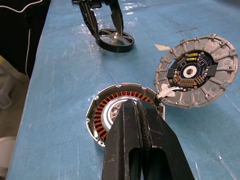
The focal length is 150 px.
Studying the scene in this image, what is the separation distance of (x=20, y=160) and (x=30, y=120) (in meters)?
0.06

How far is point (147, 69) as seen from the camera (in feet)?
0.93

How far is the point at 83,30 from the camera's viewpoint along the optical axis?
1.390 feet

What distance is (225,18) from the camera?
41.1 cm

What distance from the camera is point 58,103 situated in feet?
0.80

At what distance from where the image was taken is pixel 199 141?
182mm

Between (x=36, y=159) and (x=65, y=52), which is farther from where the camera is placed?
(x=65, y=52)

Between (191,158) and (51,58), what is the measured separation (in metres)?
0.33

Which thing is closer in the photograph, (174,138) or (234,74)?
(174,138)

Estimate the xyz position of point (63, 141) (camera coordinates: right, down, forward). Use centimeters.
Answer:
(-7.4, 6.8, 19.7)

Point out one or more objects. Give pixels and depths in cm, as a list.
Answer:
- housing (112, 113): 18.1 cm

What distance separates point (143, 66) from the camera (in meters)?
0.29

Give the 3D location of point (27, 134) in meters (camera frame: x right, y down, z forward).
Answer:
(-0.129, 0.061, 0.206)

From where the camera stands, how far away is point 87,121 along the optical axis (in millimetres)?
174

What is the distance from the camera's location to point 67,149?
0.19 m

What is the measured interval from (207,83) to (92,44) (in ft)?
0.94

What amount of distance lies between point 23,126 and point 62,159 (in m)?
0.08

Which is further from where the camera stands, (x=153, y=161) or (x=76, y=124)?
(x=76, y=124)
